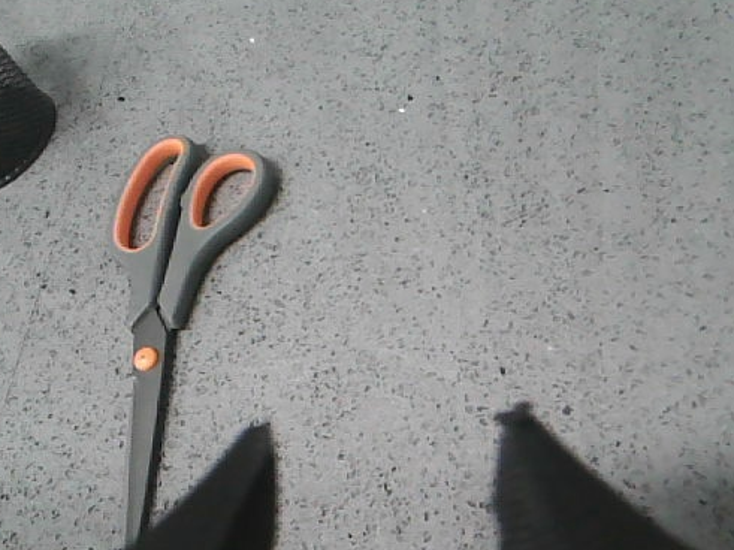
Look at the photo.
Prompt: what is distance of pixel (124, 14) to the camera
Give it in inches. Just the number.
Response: 18.3

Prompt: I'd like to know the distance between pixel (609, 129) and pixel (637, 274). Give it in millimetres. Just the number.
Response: 74

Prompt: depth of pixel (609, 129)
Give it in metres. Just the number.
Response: 0.316

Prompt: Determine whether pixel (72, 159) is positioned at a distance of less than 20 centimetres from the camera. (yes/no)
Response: no

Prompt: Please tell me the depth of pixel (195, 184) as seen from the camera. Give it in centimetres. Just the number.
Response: 35.2

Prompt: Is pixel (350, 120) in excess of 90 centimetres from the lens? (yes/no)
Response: no

